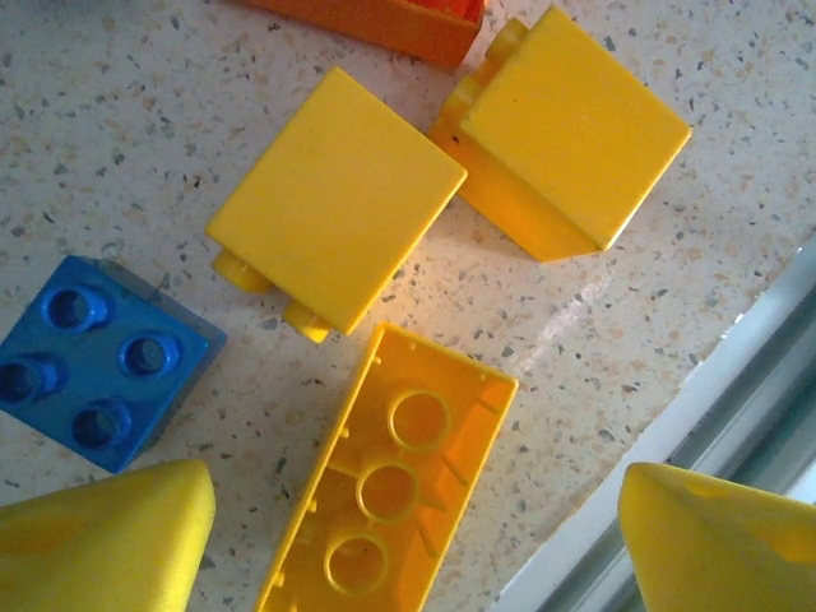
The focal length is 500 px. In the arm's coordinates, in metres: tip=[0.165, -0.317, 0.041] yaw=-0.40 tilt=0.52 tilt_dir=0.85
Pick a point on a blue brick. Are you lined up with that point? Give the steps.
Blue brick: pixel (96, 364)
Where the gripper would land: (405, 469)
Gap right in the image ~ -0.060 m
Gap up in the image ~ 0.024 m
Image right, in the arm's axes = (cos(yaw), sin(yaw)) = (cos(-0.40), sin(-0.40)) = (0.921, -0.389)
Image up, in the arm's axes = (-sin(yaw), cos(yaw)) = (0.389, 0.921)
Move = gap right * image right + gap up * image up = -0.060 * (0.921, -0.389) + 0.024 * (0.389, 0.921) = (-0.046, 0.045) m
Goal = tip + move = (0.165, -0.317) + (-0.046, 0.045) = (0.119, -0.272) m
Length of the move = sqrt((-0.046)**2 + 0.045**2) = 0.064 m
Lined up (within 0.02 m)? 0.064 >= 0.02, so no
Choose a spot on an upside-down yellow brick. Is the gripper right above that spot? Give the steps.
Upside-down yellow brick: pixel (389, 497)
Where the gripper would land: (405, 469)
Gap right in the image ~ -0.003 m
Gap up in the image ~ -0.006 m
Image right, in the arm's axes = (cos(yaw), sin(yaw)) = (cos(-0.40), sin(-0.40)) = (0.921, -0.389)
Image up, in the arm's axes = (-sin(yaw), cos(yaw)) = (0.389, 0.921)
Move = gap right * image right + gap up * image up = -0.003 * (0.921, -0.389) + (-0.006) * (0.389, 0.921) = (-0.005, -0.004) m
Goal = tip + move = (0.165, -0.317) + (-0.005, -0.004) = (0.160, -0.321) m
Length of the move = sqrt((-0.005)**2 + (-0.004)**2) = 0.006 m
Lined up (within 0.02 m)? 0.006 < 0.02, so yes
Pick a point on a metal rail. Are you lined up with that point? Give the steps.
Metal rail: pixel (764, 371)
Where the gripper would land: (405, 469)
Gap right in the image ~ 0.106 m
Gap up in the image ~ 0.017 m
Image right, in the arm's axes = (cos(yaw), sin(yaw)) = (cos(-0.40), sin(-0.40)) = (0.921, -0.389)
Image up, in the arm's axes = (-sin(yaw), cos(yaw)) = (0.389, 0.921)
Move = gap right * image right + gap up * image up = 0.106 * (0.921, -0.389) + 0.017 * (0.389, 0.921) = (0.104, -0.026) m
Goal = tip + move = (0.165, -0.317) + (0.104, -0.026) = (0.269, -0.343) m
Length of the move = sqrt(0.104**2 + (-0.026)**2) = 0.107 m
Lined up (within 0.02 m)? 0.107 >= 0.02, so no
